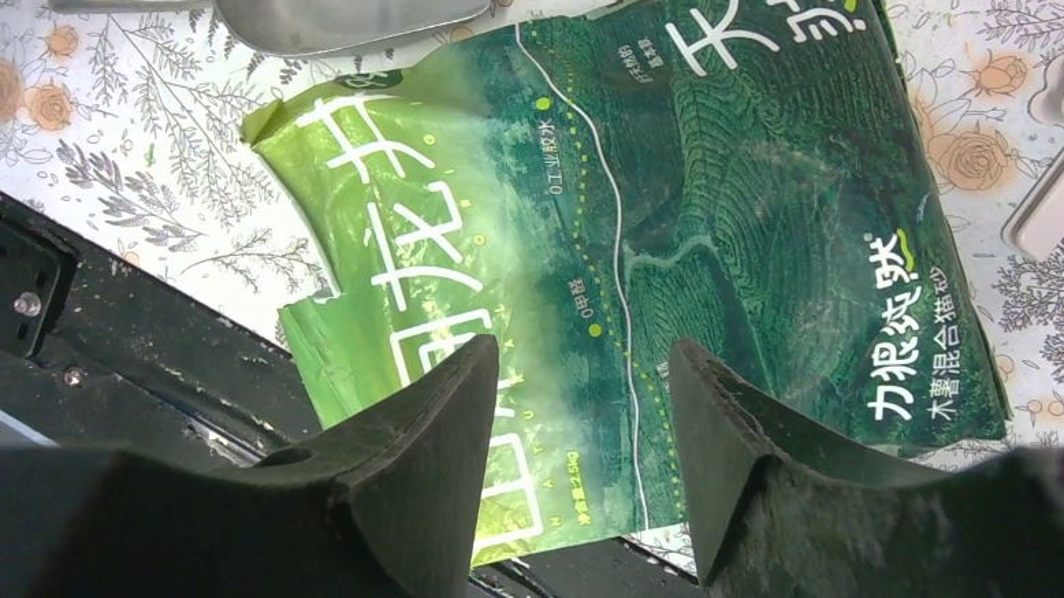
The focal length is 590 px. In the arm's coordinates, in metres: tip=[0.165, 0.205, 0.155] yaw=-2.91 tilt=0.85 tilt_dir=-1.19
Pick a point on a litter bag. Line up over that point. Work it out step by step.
Litter bag: at (711, 201)
Spot straight below the gripper: (617, 319)
Error right in the image ≈ 0.035 m
Error up in the image ≈ 0.042 m
Image right, in the arm's axes = (cos(yaw), sin(yaw)) = (cos(-2.91), sin(-2.91)) = (-0.973, -0.230)
Image up, in the arm's axes = (-sin(yaw), cos(yaw)) = (0.230, -0.973)
Move = error right · image right + error up · image up = 0.035 · (-0.973, -0.230) + 0.042 · (0.230, -0.973) = (-0.024, -0.049) m
Goal = tip + move = (0.165, 0.205) + (-0.024, -0.049) = (0.141, 0.156) m
Length of the move = √((-0.024)² + (-0.049)²) = 0.055 m
Lined up already (within 0.02 m)? 0.055 ≥ 0.02, so no
